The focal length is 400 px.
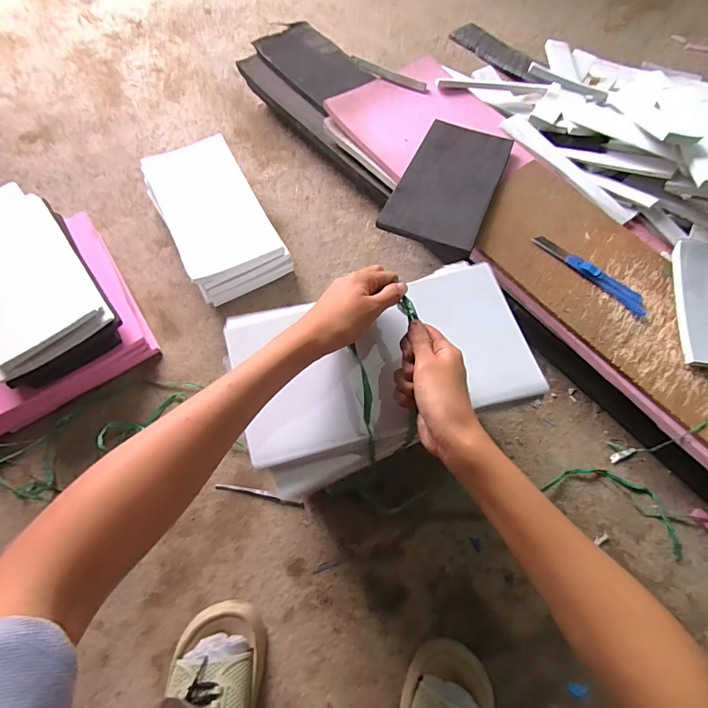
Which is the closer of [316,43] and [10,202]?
[10,202]

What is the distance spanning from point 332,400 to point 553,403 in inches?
16.68

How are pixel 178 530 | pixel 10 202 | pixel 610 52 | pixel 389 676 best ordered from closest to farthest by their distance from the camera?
1. pixel 389 676
2. pixel 178 530
3. pixel 10 202
4. pixel 610 52

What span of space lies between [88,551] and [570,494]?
0.59 meters

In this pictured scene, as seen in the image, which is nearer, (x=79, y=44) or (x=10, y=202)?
(x=10, y=202)

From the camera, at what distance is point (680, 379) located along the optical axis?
0.55m

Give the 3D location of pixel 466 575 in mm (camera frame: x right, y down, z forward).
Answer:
(151, 298, 532)

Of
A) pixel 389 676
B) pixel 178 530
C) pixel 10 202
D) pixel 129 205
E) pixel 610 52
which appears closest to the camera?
pixel 389 676

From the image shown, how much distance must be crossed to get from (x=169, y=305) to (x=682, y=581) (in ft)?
2.82

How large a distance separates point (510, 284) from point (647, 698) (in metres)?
0.49

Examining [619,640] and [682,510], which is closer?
[619,640]

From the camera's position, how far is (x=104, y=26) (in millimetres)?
1015

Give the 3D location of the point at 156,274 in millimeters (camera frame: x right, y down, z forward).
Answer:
(-352, -142, 706)

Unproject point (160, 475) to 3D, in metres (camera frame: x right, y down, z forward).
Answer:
(-0.113, 0.071, 0.231)

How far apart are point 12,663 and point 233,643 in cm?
37.2

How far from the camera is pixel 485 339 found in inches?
15.85

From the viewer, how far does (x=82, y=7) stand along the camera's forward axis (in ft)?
3.43

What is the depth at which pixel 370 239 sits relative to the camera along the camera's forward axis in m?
0.74

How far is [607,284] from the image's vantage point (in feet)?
1.99

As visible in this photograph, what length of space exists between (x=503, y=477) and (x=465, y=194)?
1.669ft

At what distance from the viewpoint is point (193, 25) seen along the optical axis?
3.313ft

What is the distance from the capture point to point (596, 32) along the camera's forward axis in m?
0.99

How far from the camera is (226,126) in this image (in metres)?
0.87
